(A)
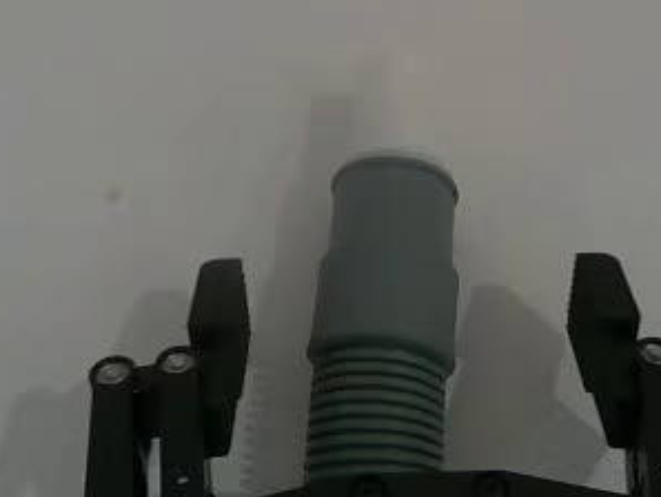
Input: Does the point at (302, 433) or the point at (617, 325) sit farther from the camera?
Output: point at (302, 433)
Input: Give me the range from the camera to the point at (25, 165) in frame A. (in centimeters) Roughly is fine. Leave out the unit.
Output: 22
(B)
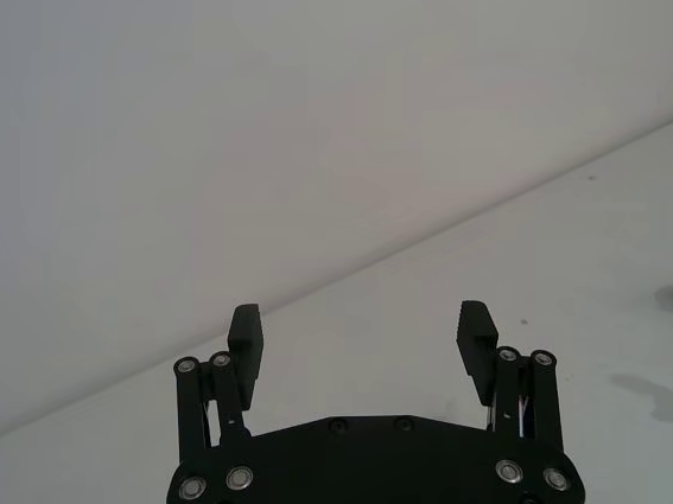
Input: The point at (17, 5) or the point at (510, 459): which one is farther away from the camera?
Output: point at (17, 5)
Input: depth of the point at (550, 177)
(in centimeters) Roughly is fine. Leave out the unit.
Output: 61
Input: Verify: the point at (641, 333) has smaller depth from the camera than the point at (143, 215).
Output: yes
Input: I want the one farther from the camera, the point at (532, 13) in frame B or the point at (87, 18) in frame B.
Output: point at (532, 13) in frame B
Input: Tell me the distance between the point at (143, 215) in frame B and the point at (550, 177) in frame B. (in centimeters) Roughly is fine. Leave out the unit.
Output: 50
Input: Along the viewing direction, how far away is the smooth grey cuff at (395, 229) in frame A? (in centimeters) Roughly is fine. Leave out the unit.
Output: 17
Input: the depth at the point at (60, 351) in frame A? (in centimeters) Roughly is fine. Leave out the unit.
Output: 20
